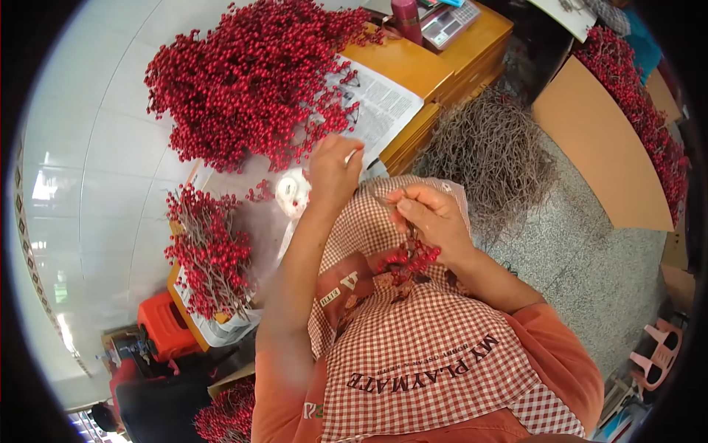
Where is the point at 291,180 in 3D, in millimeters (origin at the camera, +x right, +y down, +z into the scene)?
(-136, -85, 449)

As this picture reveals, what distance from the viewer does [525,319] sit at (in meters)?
0.219

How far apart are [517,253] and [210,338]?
1.443 meters

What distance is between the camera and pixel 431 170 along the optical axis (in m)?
0.779

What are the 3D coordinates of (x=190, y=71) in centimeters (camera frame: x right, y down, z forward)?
(-36.7, -33.0, 31.0)

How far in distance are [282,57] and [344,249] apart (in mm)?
504

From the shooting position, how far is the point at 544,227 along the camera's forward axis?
0.731 m

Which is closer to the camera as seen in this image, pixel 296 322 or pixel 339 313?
pixel 296 322

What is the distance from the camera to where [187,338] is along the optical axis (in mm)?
814

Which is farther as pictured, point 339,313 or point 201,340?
point 201,340

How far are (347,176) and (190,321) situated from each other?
3.825 feet

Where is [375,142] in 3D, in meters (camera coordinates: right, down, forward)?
(0.036, -0.166, 0.457)

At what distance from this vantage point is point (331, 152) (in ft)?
1.002

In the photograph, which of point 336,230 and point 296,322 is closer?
point 296,322

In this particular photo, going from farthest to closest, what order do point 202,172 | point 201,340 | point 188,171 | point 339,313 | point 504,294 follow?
1. point 201,340
2. point 188,171
3. point 202,172
4. point 339,313
5. point 504,294

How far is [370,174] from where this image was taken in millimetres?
641

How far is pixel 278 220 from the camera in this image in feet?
1.694

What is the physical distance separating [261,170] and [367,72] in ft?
1.201

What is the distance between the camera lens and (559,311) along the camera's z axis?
2.224 ft

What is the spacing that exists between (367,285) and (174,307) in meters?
1.181

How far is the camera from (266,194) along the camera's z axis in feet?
1.701

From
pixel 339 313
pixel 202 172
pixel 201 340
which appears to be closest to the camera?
pixel 339 313

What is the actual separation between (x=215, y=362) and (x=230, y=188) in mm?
1552
